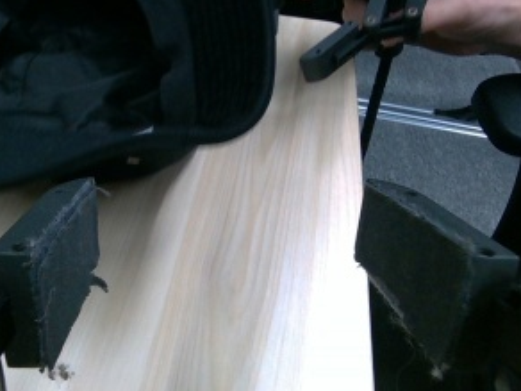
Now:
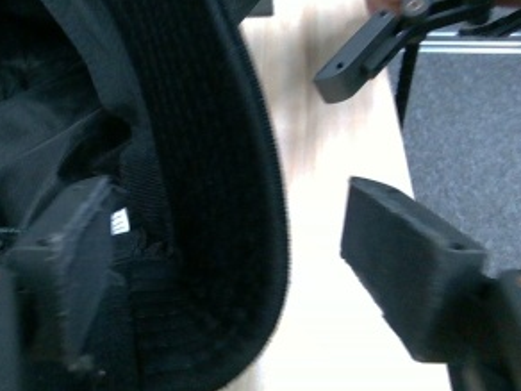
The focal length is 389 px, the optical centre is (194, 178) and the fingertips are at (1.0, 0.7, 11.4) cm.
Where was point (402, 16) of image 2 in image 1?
[363, 27]
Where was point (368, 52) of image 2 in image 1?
[338, 46]
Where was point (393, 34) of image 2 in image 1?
[356, 38]
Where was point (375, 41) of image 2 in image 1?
[344, 40]
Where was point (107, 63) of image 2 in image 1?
[165, 14]
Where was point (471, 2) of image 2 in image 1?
[406, 23]
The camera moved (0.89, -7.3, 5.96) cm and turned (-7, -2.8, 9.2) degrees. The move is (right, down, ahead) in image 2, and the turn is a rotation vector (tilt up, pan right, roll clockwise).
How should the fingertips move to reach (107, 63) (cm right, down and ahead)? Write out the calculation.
In image 1: (165, 14)
Lens distortion: small
With the camera's turn undone = (165, 14) rotated by (7, 2.8, -9.2) degrees = (152, -38)
Parallax in y = -38 - 63 = -101 px
Pixels from centre = -38 - 178 = -216 px
Depth = (focal length * move down - pixels from centre * move ahead) / parallax = (389 * (-7.3) - (-216) * 5.96) / (-101) = (-2839.7 - (-1287.36)) / (-101) = -1552.34 / (-101) = 15.4 cm
Right of the camera = (x - centre x) * depth / focal length = (107 - 194) * 15.4 / 389 = -3.4 cm
Down from the camera = (y - centre y) * depth / focal length = (63 - 178) * 15.4 / 389 = -4.6 cm
From the fingertips = (right, down, depth) - fingertips = (-3.4, -4.6, 15.4) - (1.0, 0.7, 11.4) = (-4.4, -5.3, 4.0) cm
Between the fingers? no
